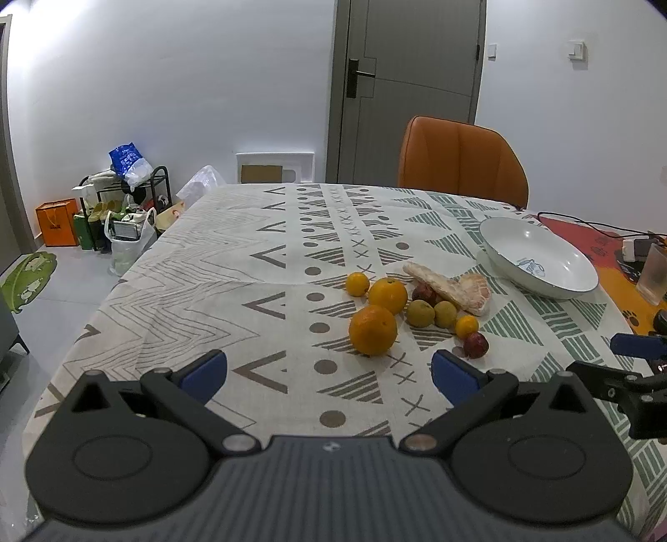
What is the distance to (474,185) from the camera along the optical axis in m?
0.885

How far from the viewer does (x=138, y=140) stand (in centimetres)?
152.2

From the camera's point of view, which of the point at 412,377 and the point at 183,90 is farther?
the point at 183,90

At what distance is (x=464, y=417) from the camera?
0.068 m

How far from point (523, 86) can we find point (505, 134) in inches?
11.58

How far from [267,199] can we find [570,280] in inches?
20.72

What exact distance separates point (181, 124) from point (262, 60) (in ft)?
1.960

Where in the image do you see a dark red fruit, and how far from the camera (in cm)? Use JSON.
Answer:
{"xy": [475, 345], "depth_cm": 25.0}

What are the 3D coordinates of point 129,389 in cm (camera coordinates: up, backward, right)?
(-3.4, -7.7, -6.2)

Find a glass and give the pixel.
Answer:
(655,273)

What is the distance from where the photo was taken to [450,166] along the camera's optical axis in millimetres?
854

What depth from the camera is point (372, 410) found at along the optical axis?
213 mm

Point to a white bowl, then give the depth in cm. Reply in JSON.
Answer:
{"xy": [542, 234], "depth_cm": 43.7}

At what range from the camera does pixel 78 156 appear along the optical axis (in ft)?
4.871

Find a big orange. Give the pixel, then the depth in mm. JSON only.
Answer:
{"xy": [372, 330], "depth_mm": 243}

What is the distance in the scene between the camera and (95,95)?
1.289 m

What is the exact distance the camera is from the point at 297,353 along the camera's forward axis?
254 millimetres

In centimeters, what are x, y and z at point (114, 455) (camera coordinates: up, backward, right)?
(-3.7, -4.5, -4.5)

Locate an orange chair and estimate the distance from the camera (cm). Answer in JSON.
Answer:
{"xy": [461, 161], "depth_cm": 86.4}

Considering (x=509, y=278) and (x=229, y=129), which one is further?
(x=229, y=129)

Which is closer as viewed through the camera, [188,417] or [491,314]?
[188,417]

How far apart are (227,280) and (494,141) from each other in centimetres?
93.8
